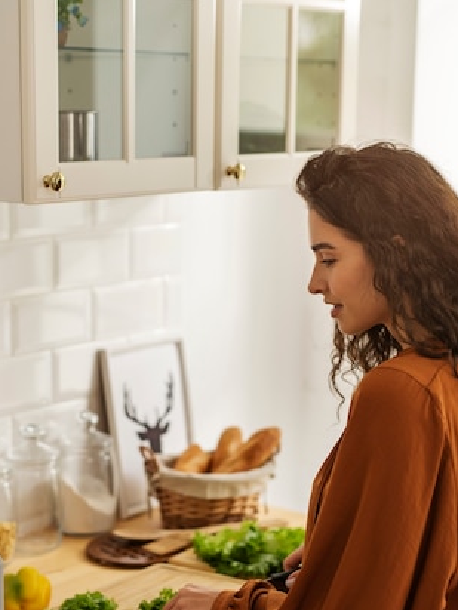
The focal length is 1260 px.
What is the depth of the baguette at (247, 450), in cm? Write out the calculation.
Edge pixels: (218, 472), (277, 427)
True size ≈ 16.1 cm
Size in pixels = √((277 - 218)² + (472 - 427)²) = 74 px
Distance from the camera = focal length · true size / size in pixels = 1260 · 16.1 / 74 = 274.1 cm
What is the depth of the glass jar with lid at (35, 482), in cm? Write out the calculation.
Edge pixels: (32, 424), (37, 554)
True size ≈ 26.7 cm
Size in pixels = √((37 - 32)² + (554 - 424)²) = 130 px
Distance from the camera = focal length · true size / size in pixels = 1260 · 26.7 / 130 = 258.8 cm
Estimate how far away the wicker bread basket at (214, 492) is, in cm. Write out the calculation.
Edge pixels: (141, 456), (273, 472)
True size ≈ 27.8 cm
Size in pixels = √((273 - 141)² + (472 - 456)²) = 133 px
Distance from the camera = focal length · true size / size in pixels = 1260 · 27.8 / 133 = 263.4 cm
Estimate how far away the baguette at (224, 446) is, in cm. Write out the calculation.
Edge pixels: (237, 426), (214, 473)
True size ≈ 11.2 cm
Size in pixels = √((237 - 214)² + (473 - 426)²) = 52 px
Distance from the camera = focal length · true size / size in pixels = 1260 · 11.2 / 52 = 271.4 cm
